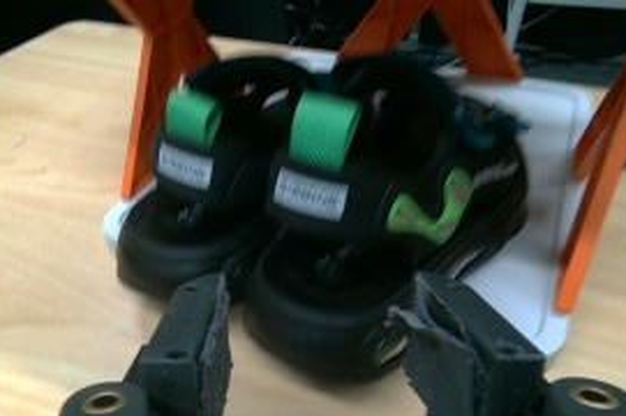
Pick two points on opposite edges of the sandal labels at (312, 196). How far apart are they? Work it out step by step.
Actual span ≈ 2.7 cm
Endpoints: (275, 185), (343, 205)
Span in the image = sqrt((343 - 275)^2 + (205 - 185)^2) = 71 px
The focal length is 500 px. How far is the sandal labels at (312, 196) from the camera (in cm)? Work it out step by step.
Depth = focal length * actual span / span in the image = 500 * 2.7 / 71 = 19.0 cm
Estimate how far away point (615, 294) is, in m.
0.24
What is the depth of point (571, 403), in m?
0.07
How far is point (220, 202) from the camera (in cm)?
20.5
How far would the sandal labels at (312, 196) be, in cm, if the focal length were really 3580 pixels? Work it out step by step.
Depth = focal length * actual span / span in the image = 3580 * 2.7 / 71 = 136.1 cm
